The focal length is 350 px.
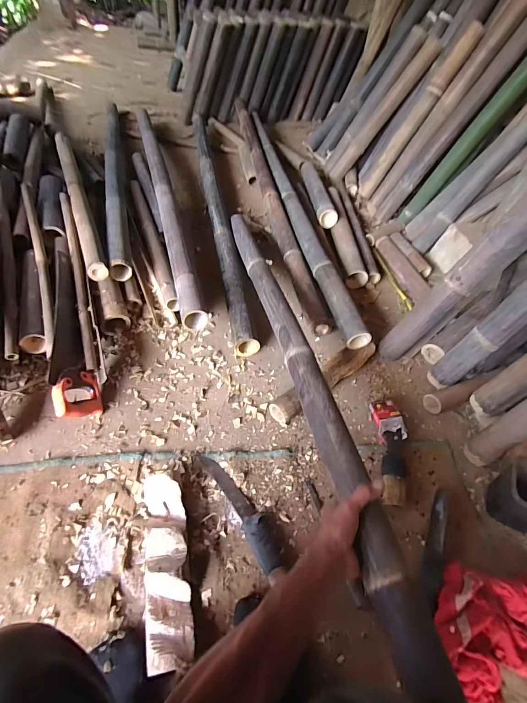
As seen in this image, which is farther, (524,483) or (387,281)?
(387,281)

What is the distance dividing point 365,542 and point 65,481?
0.585 m

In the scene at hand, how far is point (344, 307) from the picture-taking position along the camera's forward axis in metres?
0.959

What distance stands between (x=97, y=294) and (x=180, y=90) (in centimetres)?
193.7

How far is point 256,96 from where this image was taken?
6.386ft

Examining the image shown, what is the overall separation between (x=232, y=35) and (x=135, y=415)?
191.3 cm

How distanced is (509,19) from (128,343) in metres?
1.502

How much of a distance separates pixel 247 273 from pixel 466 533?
849 mm

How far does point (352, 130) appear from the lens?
5.169 ft

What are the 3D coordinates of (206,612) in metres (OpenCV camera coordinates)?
(-0.096, 0.444, 0.591)

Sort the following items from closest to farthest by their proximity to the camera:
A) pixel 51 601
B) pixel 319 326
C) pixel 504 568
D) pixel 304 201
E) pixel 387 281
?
pixel 51 601
pixel 504 568
pixel 319 326
pixel 387 281
pixel 304 201

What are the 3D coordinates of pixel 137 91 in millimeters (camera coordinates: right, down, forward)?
(-768, -1582, 2112)

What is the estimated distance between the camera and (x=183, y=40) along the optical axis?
1.993 meters

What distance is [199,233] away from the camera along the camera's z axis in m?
1.283

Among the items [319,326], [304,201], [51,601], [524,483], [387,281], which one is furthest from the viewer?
[304,201]

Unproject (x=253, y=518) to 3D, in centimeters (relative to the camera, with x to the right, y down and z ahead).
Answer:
(-2.0, 32.4, 67.6)

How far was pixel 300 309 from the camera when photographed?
109.3 cm

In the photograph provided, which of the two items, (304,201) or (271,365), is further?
(304,201)

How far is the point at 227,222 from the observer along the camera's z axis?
49.57 inches

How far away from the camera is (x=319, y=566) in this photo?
17.40 inches

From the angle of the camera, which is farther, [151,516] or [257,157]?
[257,157]

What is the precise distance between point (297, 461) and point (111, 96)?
2363mm

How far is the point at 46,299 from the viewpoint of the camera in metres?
0.861
